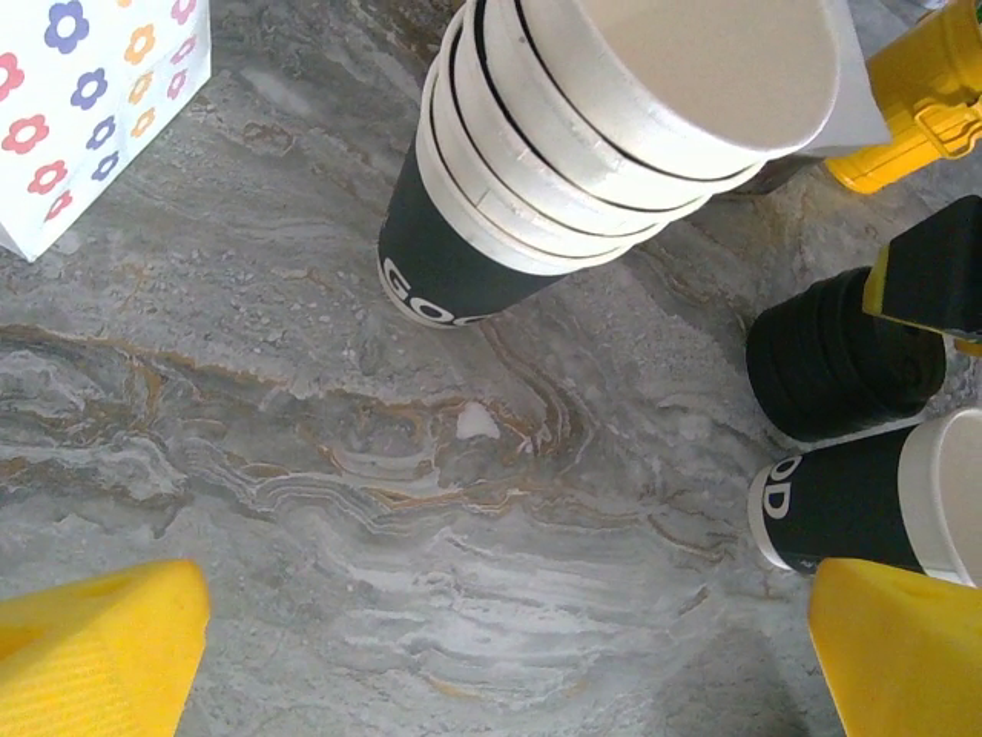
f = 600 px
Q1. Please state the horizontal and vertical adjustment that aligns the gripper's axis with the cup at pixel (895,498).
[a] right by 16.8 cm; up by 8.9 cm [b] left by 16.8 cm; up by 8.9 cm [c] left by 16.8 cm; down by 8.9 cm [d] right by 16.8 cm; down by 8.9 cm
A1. d

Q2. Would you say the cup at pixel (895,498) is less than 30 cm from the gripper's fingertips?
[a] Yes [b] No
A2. a

